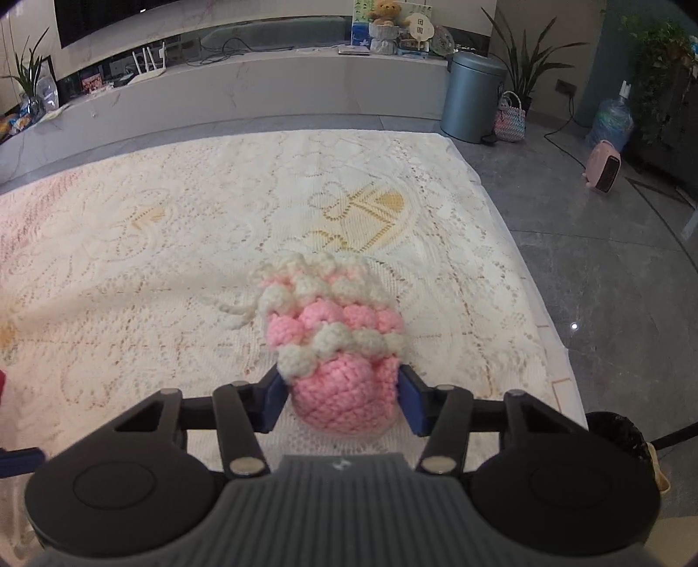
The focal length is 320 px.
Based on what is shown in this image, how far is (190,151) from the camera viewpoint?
0.331 meters

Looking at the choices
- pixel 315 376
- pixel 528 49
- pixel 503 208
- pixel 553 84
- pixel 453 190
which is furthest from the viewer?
pixel 553 84

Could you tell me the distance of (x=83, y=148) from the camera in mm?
1235

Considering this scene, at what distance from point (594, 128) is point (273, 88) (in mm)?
1918

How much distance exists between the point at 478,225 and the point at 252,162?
226 millimetres

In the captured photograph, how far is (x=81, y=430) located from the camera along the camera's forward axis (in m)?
0.136

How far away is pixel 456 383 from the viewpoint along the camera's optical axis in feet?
0.541

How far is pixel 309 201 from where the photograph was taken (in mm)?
265

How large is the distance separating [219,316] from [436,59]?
155.7cm

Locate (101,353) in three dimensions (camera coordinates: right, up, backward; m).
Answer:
(-0.164, -0.040, -0.170)

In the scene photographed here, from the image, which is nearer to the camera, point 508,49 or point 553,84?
point 508,49

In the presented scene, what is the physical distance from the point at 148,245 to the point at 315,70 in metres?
1.314

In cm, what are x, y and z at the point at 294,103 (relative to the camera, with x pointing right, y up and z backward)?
(-23.7, 85.5, -128.3)

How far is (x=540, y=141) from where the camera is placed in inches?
54.59

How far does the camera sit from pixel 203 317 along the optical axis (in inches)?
7.53

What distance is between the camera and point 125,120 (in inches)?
46.78

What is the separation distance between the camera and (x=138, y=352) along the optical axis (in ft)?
0.567

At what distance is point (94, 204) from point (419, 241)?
341 millimetres

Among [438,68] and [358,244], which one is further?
[438,68]

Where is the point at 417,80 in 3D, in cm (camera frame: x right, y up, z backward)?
(31.5, 95.1, -121.4)

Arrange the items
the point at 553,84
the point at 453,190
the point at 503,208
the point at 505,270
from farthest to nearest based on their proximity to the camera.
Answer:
the point at 553,84 > the point at 503,208 > the point at 453,190 > the point at 505,270

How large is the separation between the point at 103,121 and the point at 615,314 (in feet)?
7.514
